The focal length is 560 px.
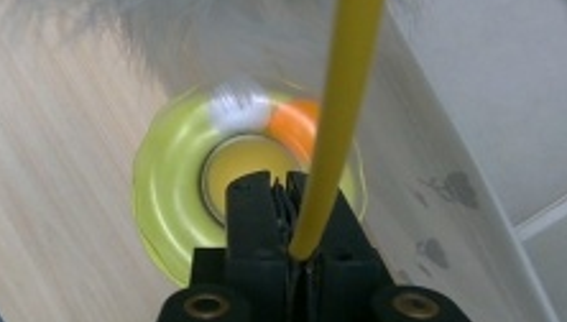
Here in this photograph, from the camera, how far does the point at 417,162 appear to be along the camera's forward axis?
0.273 m

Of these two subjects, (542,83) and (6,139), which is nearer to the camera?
(6,139)

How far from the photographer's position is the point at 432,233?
30.6 cm

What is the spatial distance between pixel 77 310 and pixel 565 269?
33.7 cm

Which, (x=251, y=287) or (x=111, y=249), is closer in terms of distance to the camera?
(x=251, y=287)

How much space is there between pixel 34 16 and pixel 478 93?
335 millimetres

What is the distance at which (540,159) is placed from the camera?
1.464ft

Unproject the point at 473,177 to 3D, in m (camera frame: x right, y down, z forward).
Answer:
(0.077, 0.007, 0.236)

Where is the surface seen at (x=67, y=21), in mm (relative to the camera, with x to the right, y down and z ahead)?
(-157, -101, 395)

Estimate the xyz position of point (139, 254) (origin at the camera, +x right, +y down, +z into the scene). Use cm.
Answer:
(-10.7, 6.9, 40.2)

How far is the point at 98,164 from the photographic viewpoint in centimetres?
39.7

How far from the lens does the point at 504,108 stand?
442 millimetres

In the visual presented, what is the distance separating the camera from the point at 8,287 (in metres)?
0.386

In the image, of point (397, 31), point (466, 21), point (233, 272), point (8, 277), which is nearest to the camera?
point (233, 272)

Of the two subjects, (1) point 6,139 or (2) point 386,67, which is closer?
(2) point 386,67

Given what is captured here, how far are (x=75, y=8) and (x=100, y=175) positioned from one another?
0.122 metres

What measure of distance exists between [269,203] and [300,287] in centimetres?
2.5

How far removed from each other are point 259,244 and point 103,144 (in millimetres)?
337

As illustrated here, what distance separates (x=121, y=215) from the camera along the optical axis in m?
0.399

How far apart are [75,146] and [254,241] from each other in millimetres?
340

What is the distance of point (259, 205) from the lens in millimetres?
107

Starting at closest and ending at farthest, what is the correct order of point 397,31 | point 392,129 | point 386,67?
1. point 397,31
2. point 386,67
3. point 392,129

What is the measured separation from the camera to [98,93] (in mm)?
398
